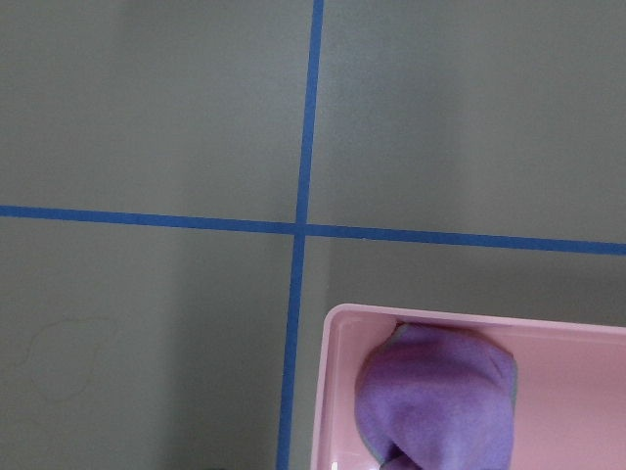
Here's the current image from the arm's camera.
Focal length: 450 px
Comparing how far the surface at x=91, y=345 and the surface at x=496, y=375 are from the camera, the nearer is the surface at x=496, y=375.
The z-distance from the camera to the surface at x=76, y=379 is 0.39 meters.
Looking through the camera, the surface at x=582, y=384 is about 0.37 meters away.
